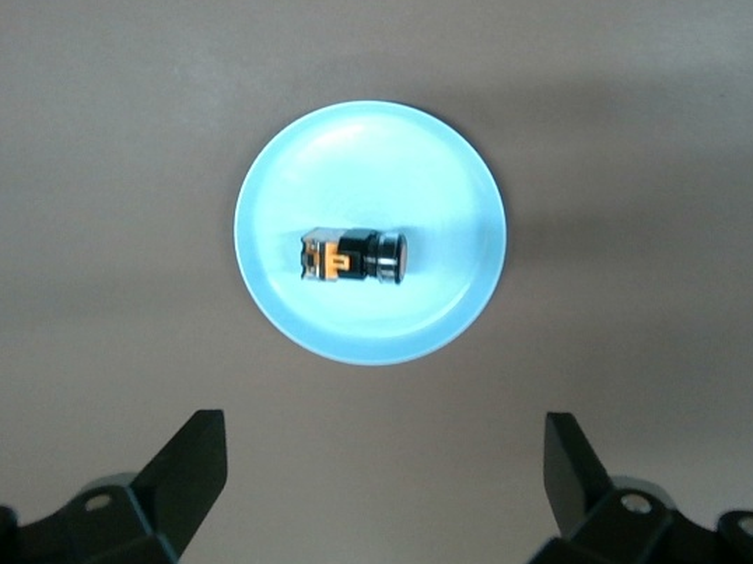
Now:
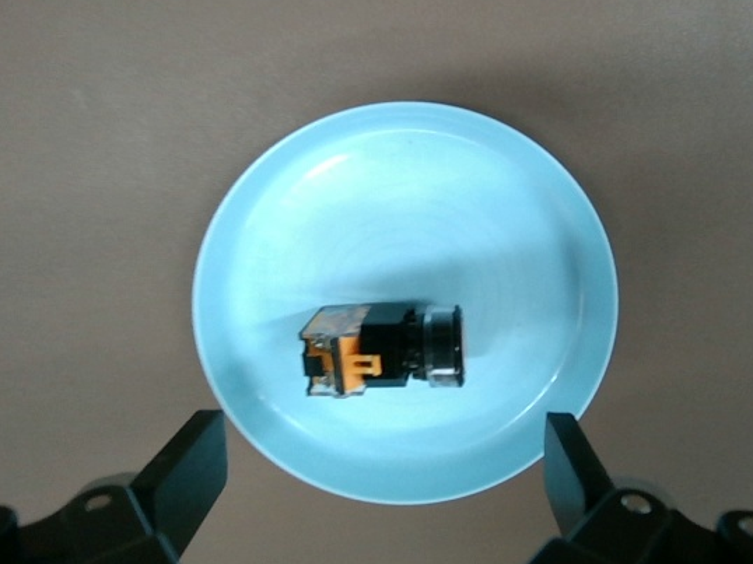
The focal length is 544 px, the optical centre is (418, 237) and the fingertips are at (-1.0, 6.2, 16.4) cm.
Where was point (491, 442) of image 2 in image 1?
[416, 332]
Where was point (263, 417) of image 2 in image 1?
[271, 294]
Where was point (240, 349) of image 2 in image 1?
[261, 247]
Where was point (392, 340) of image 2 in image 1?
[358, 248]
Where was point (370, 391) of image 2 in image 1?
[340, 280]
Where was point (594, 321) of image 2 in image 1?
[489, 261]
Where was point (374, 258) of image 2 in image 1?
[354, 199]
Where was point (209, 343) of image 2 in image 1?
[241, 241]
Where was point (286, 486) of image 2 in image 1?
[279, 345]
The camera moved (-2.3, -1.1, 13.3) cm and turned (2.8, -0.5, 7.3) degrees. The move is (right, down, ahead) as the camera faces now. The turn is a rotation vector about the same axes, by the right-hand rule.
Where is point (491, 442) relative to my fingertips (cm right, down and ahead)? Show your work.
Match in image 1: (416, 332)
Lens distortion: small
With the camera's turn undone = (416, 332) rotated by (-2.8, 0.5, -7.3) degrees = (435, 359)
Shift in y = 359 - 442 = -83 px
Pixels from centre = 359 - 237 = 122 px
Depth = (focal length × move down - pixels from centre × move ahead) / shift = (544 × (-1.1) - 122 × 13.3) / (-83) = (-598.4 - 1622.6) / (-83) = -2221 / (-83) = 26.8 cm
Right of the camera = (x - centre x) × depth / focal length = (491 - 418) × 26.8 / 544 = 3.6 cm
Down from the camera = (y - centre y) × depth / focal length = (442 - 237) × 26.8 / 544 = 10.1 cm
Offset = (right, down, depth) - fingertips = (3.6, 10.1, 26.8) - (-1.0, 6.2, 16.4) = (4.6, 3.9, 10.4) cm
Between the fingers? no
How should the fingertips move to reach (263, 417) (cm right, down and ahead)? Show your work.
Match in image 1: (271, 294)
Lens distortion: small
With the camera's turn undone = (271, 294) rotated by (-2.8, 0.5, -7.3) degrees = (285, 339)
Shift in y = 339 - 417 = -78 px
Pixels from centre = 339 - 237 = 102 px
Depth = (focal length × move down - pixels from centre × move ahead) / shift = (544 × (-1.1) - 102 × 13.3) / (-78) = (-598.4 - 1356.6) / (-78) = -1955 / (-78) = 25.1 cm
Right of the camera = (x - centre x) × depth / focal length = (263 - 418) × 25.1 / 544 = -7.2 cm
Down from the camera = (y - centre y) × depth / focal length = (417 - 237) × 25.1 / 544 = 8.3 cm
Offset = (right, down, depth) - fingertips = (-7.2, 8.3, 25.1) - (-1.0, 6.2, 16.4) = (-6.2, 2.1, 8.7) cm
Between the fingers? no
